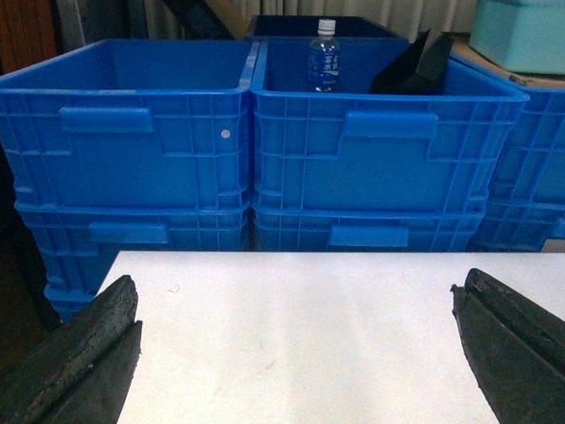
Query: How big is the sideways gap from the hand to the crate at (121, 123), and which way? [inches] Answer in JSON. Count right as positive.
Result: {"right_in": -6.5}
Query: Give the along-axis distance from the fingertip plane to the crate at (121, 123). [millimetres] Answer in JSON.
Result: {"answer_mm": 338}
